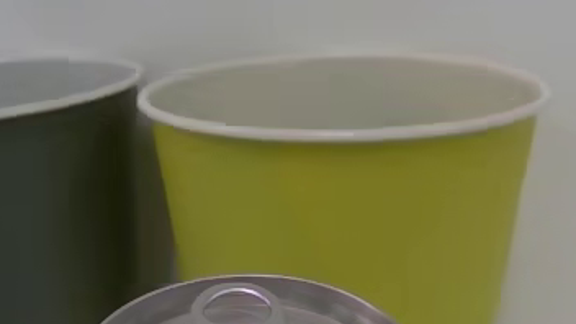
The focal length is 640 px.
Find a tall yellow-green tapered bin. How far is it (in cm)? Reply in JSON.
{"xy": [416, 190], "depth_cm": 25.4}
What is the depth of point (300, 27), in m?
0.42
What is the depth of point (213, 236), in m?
0.29
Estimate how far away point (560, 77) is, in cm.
39.1
